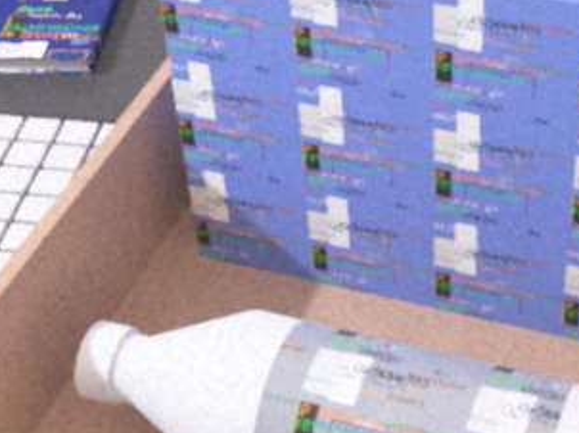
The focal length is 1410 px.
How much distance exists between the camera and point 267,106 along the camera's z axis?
559 millimetres

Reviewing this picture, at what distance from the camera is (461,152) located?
53.5 cm

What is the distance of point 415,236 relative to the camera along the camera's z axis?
1.881 feet

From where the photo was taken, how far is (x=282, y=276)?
0.617m

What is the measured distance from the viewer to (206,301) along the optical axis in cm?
60.9

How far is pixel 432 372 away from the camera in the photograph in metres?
0.481

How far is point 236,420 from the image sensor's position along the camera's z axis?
489 millimetres

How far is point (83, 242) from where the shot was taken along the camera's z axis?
0.568 m
